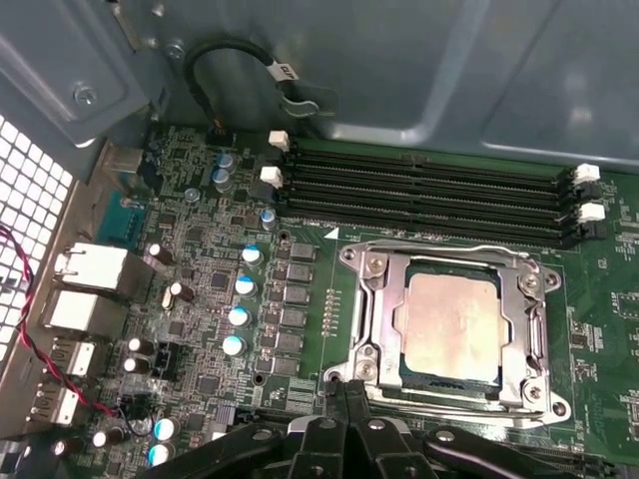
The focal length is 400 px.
The z-distance from the camera to the spot at pixel (118, 423) is 6.4 inches.
The estimated depth of the spot at pixel (93, 429) from the camera is 6.4 inches.
The motherboard socket at (451, 335) sits 6.6 inches from the camera.
Along the camera's viewing axis, the spot at pixel (222, 393) is 6.6 inches out.
The spot at pixel (395, 306) lies at roughly 6.8 inches from the camera.
